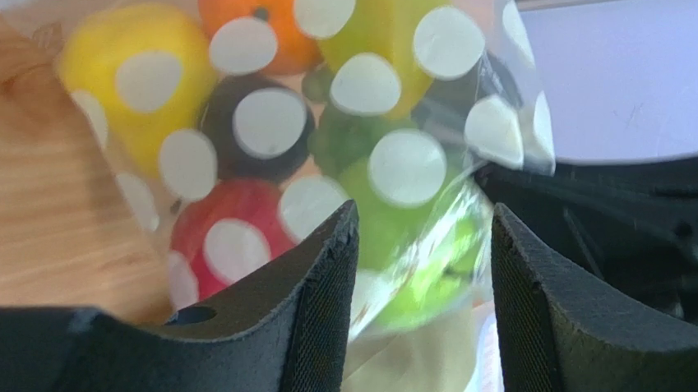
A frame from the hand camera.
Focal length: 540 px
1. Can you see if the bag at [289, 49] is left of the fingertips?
yes
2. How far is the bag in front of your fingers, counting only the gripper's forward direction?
90 mm
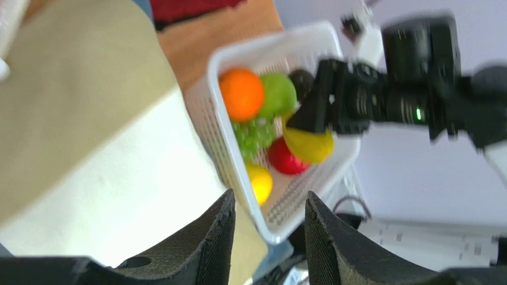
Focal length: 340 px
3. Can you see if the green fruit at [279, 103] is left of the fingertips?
no
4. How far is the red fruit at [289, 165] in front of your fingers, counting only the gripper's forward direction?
270 mm
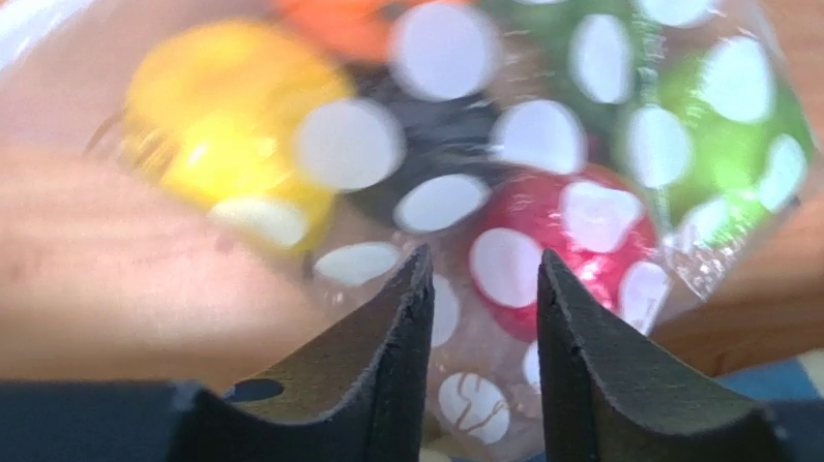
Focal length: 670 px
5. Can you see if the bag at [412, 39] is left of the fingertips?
yes
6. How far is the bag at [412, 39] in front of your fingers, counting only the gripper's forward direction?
90 mm
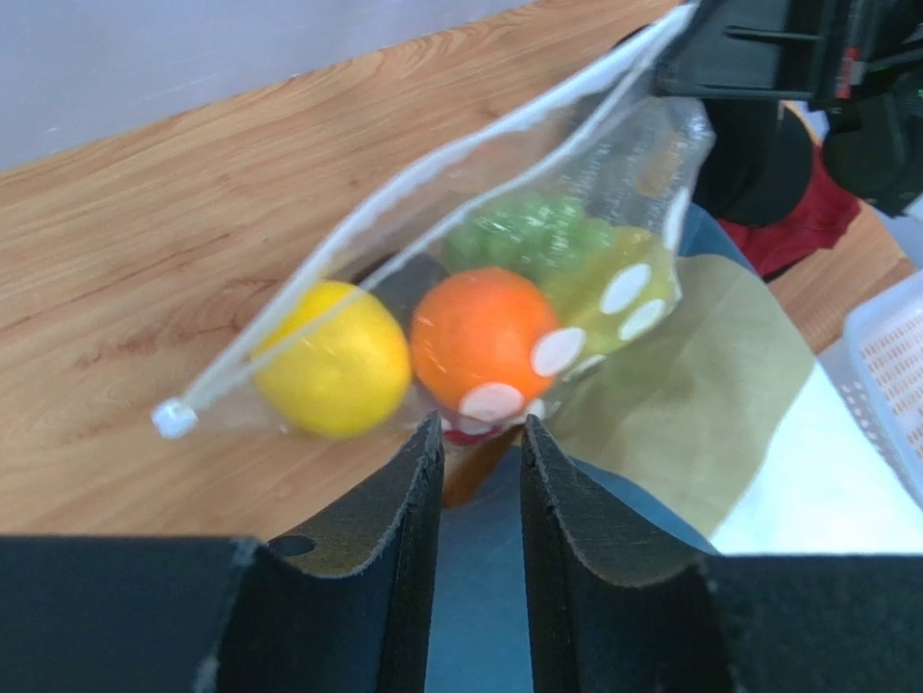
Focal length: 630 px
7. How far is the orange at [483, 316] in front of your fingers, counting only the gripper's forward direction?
93 mm
